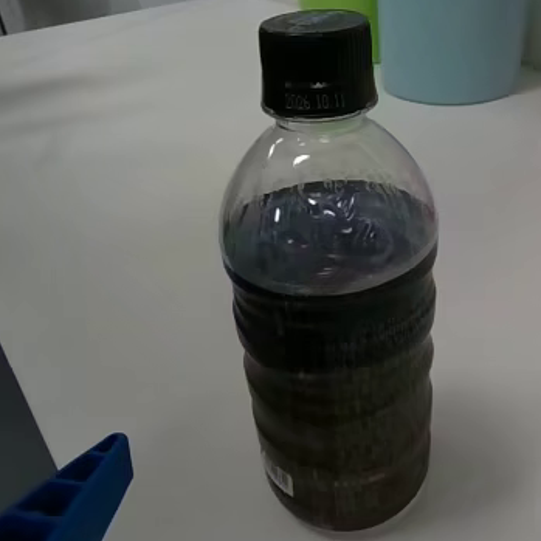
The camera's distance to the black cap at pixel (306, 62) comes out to 5.9 inches.
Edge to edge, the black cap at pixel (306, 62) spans 1.1 inches.
